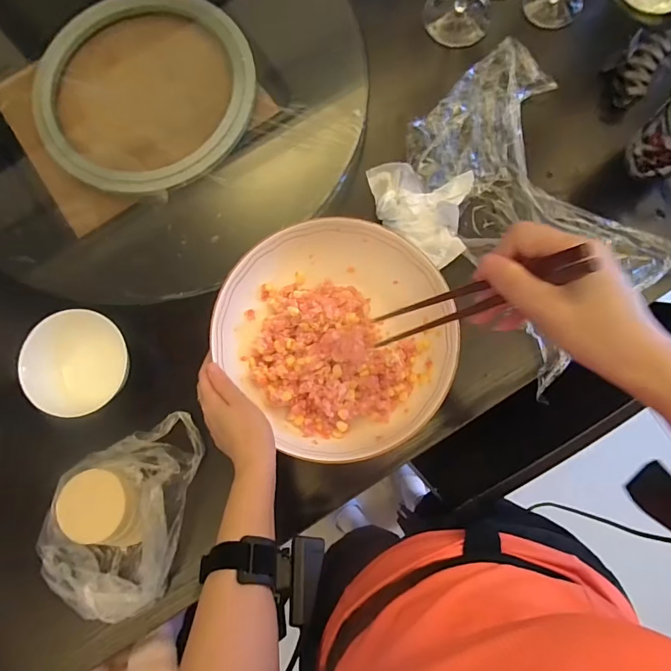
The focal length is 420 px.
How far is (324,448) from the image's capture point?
1.463 feet

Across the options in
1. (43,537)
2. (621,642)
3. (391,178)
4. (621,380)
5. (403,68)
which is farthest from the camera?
(403,68)

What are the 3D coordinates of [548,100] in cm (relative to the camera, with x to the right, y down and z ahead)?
(37.3, -40.9, 78.5)

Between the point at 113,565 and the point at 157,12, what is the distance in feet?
2.404

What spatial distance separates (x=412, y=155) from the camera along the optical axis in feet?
1.891

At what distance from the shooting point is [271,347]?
0.483m

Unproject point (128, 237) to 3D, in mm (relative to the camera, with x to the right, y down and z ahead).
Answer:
(-256, -119, 526)

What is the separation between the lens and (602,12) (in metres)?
0.669

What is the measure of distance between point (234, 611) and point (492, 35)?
0.852m

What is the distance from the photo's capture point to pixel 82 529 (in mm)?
434

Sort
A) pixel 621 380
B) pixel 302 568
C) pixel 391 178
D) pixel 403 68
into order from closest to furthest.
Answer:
pixel 621 380, pixel 302 568, pixel 391 178, pixel 403 68

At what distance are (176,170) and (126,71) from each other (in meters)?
0.178

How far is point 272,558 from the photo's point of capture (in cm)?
34.3

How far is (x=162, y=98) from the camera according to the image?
0.604 m

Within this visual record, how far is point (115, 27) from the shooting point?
0.609 m

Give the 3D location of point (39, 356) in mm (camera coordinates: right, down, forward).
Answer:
(-337, 26, 471)

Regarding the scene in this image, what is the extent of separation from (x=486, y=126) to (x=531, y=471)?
1.457ft

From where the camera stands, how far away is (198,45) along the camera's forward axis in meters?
0.619

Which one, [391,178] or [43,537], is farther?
[391,178]

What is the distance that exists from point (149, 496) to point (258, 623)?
205mm

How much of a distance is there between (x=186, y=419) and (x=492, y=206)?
47.0 cm

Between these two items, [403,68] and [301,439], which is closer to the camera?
[301,439]

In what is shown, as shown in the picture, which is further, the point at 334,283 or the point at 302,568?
the point at 334,283
